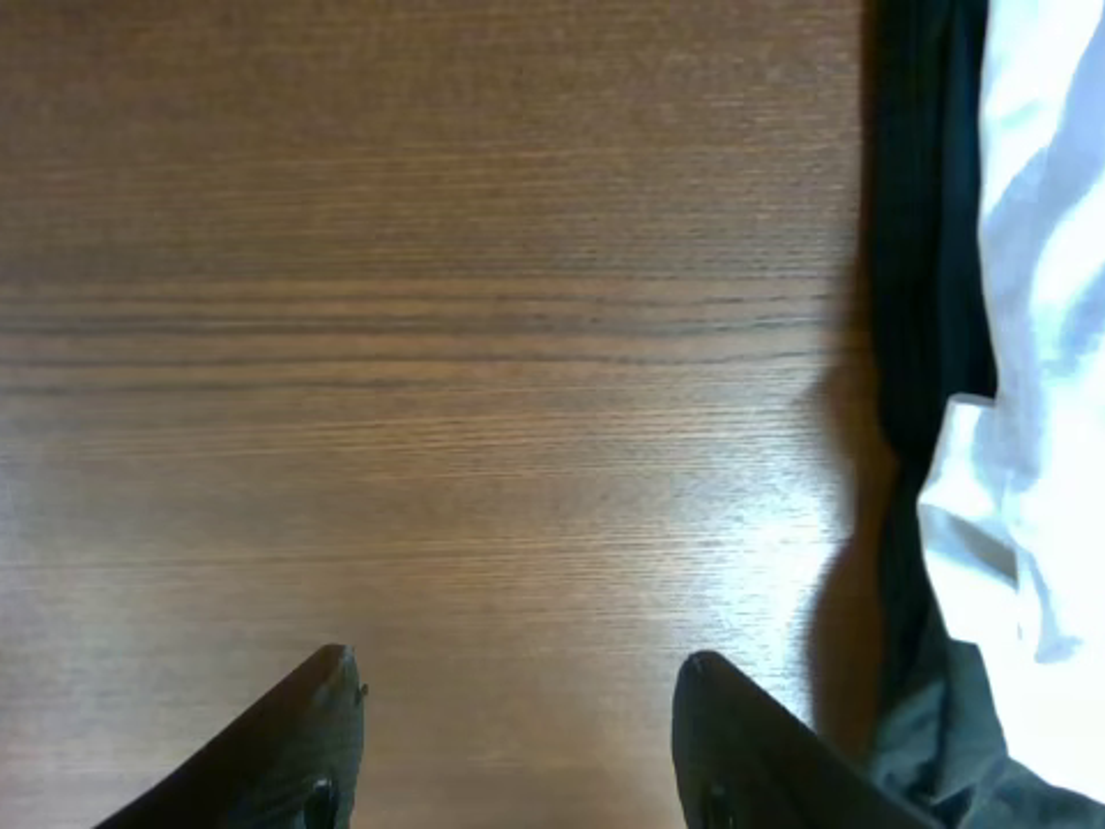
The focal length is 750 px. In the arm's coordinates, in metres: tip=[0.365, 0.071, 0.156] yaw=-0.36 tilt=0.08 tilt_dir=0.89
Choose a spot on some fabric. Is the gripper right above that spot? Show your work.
Fabric: at (1092, 484)
Spot straight below the gripper: (507, 343)
Offset right in the picture: about 0.155 m
Offset up in the picture: about -0.020 m
Picture right, in the arm's axes = (cos(yaw), sin(yaw)) = (cos(-0.36), sin(-0.36)) = (0.936, -0.352)
Picture up, in the arm's axes = (-sin(yaw), cos(yaw)) = (0.352, 0.936)
Move = offset right * picture right + offset up * picture up = 0.155 * (0.936, -0.352) + (-0.020) * (0.352, 0.936) = (0.138, -0.073) m
Goal = tip + move = (0.365, 0.071) + (0.138, -0.073) = (0.503, -0.002) m
Length of the move = sqrt(0.138^2 + (-0.073)^2) = 0.156 m
Lined up (within 0.02 m)? 0.156 >= 0.02, so no
